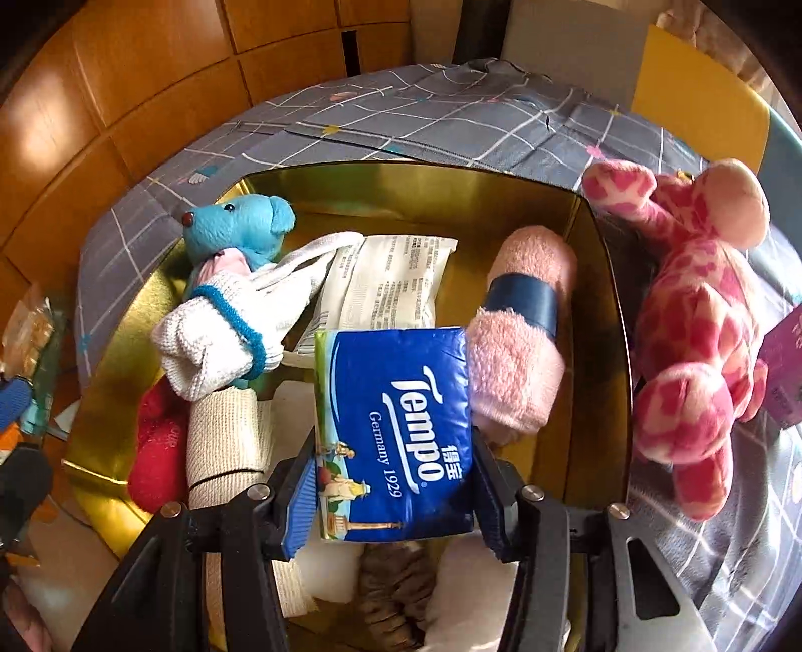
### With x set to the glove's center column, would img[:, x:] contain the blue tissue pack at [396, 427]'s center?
yes

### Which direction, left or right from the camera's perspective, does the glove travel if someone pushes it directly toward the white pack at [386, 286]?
right

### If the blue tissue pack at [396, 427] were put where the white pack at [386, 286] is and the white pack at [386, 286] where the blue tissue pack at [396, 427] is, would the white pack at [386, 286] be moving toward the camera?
yes

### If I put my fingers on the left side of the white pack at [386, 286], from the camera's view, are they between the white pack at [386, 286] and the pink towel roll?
no

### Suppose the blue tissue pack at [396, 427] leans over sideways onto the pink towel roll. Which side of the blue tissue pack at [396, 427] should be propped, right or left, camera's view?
right

